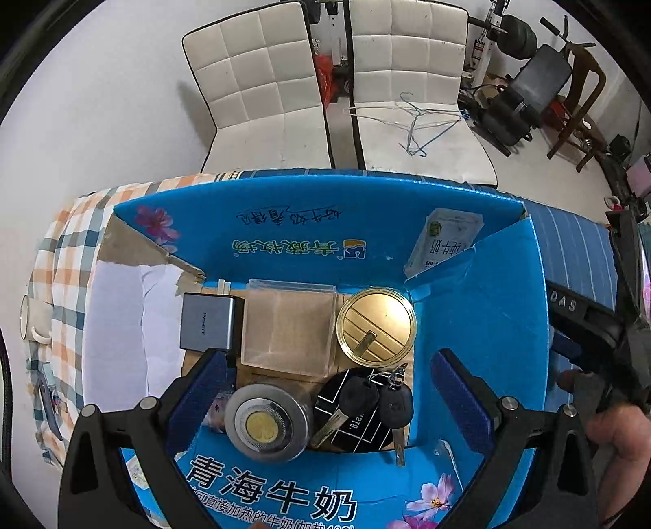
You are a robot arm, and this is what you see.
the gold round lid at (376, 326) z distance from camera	18 centimeters
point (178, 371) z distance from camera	22 centimeters
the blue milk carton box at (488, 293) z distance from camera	14 centimeters
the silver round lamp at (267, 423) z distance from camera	15 centimeters
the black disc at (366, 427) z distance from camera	17 centimeters
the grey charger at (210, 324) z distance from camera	20 centimeters
